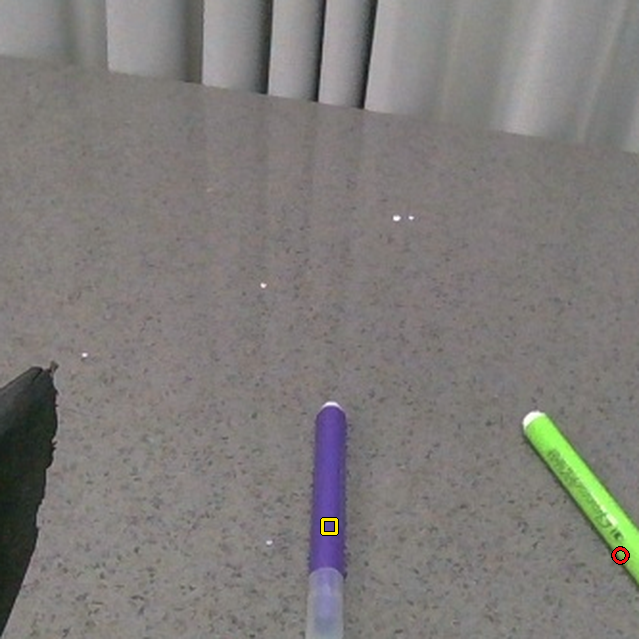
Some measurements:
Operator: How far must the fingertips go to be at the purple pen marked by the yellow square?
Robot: I estimate 25.8 cm.
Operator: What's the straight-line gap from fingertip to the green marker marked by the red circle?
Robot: approx 30.0 cm
